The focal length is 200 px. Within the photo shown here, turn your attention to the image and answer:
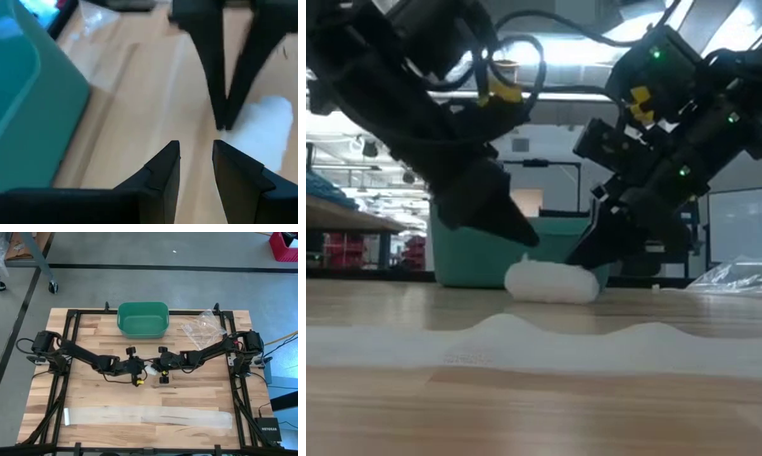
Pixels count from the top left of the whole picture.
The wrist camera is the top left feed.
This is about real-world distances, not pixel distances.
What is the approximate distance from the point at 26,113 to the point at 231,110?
0.570 feet

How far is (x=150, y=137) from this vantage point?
20.3 cm

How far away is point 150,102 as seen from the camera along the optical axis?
0.23 meters

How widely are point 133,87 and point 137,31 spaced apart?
0.11 metres

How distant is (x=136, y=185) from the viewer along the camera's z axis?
6.1 cm

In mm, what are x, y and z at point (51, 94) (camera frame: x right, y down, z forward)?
(-97, -18, 217)

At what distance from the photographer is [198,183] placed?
15.8 centimetres

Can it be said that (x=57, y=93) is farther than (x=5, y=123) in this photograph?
Yes

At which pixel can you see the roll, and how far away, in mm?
(264, 127), 154 mm

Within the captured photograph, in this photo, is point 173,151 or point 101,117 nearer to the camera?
point 173,151

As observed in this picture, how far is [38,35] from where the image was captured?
21.3 centimetres

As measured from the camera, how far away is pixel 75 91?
0.826ft

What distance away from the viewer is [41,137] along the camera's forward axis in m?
0.21

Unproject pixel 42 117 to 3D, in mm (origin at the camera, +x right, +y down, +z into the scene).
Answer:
(-102, 6, 209)

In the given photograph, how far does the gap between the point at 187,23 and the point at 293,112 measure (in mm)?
112

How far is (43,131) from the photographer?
21.1cm

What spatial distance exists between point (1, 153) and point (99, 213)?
0.17 metres

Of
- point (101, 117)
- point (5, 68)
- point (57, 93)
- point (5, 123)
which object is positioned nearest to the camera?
point (5, 123)
